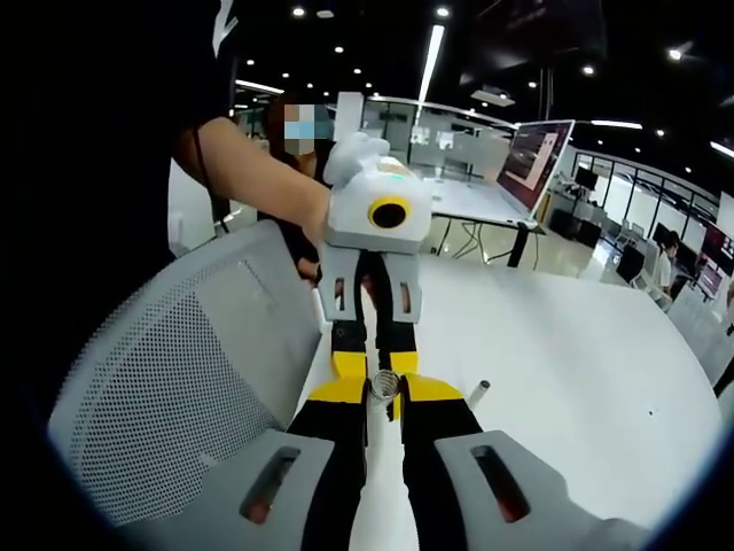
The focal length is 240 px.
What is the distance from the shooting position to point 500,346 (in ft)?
1.099

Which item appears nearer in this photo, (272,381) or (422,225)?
(422,225)

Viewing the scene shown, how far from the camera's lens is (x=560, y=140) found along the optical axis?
1.094ft

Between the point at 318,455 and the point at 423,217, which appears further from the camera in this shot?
the point at 423,217

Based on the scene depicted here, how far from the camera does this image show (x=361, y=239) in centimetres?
17.6

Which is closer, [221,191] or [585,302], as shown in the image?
[221,191]

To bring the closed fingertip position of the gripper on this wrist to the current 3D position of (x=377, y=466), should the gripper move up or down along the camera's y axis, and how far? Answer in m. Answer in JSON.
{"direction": "down", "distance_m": 0.125}

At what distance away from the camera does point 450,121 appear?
4436 millimetres

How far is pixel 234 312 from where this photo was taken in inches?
8.32

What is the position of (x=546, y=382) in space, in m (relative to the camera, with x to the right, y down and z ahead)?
(0.249, 0.163, 0.266)

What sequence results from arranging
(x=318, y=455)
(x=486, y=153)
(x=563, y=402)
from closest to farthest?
(x=318, y=455)
(x=563, y=402)
(x=486, y=153)

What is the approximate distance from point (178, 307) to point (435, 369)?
0.299 m

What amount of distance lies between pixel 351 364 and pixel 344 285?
57mm

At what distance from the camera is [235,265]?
0.728ft

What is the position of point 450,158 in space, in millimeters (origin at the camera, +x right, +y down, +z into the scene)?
(1558, -2424, 4660)

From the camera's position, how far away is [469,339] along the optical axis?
0.346m

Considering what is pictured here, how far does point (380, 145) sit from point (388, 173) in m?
0.036

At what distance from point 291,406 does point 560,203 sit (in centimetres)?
540.5

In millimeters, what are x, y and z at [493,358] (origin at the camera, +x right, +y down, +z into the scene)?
(171, 127, 312)

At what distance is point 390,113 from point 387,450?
5840mm

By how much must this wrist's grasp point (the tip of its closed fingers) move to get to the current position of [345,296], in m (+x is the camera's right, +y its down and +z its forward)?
(-0.026, -0.044, 0.045)

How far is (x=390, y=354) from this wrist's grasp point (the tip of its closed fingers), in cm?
3.4

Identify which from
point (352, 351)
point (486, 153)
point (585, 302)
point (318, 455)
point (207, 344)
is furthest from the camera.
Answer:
point (486, 153)

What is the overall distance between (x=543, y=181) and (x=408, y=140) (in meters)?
5.191

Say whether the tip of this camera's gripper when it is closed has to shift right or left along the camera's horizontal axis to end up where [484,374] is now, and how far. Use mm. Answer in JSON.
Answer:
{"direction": "right", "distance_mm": 141}

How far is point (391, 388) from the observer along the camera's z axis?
117mm

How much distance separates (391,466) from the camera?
0.179 metres
